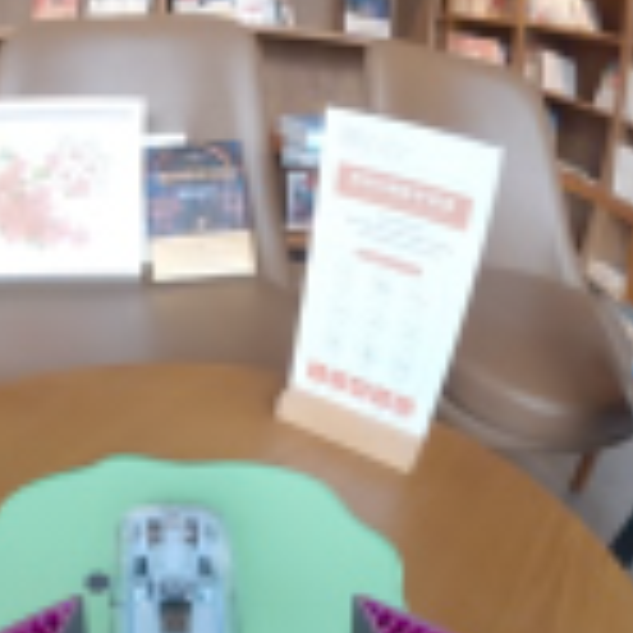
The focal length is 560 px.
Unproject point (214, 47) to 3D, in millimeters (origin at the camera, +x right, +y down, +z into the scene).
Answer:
(-154, -464, 867)

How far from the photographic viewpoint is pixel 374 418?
1.245 ft

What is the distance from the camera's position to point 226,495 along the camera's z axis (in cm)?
32.1

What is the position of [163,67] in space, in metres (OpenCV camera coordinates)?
(-0.237, -0.426, 0.848)

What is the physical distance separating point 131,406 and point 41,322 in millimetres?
339

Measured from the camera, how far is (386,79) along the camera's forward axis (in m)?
0.947

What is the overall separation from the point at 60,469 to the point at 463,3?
12.397 ft

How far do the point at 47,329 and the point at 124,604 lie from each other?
1.587 feet

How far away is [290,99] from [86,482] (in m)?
1.940

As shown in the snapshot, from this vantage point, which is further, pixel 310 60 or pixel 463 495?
pixel 310 60

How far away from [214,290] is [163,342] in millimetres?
154

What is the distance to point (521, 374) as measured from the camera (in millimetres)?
718

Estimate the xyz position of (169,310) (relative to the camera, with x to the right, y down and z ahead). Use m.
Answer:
(-0.189, -0.011, 0.712)

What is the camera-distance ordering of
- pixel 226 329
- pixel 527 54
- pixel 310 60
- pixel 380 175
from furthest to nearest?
pixel 527 54, pixel 310 60, pixel 226 329, pixel 380 175

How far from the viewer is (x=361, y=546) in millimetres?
303

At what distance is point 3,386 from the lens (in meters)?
0.376

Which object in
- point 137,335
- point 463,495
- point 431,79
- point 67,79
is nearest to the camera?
point 463,495

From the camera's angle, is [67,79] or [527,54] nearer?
[67,79]

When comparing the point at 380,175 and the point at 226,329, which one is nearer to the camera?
the point at 380,175

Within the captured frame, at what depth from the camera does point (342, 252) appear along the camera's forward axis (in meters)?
0.345

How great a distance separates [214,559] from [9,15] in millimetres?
1995

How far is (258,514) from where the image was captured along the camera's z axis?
311 mm

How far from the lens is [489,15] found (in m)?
2.982
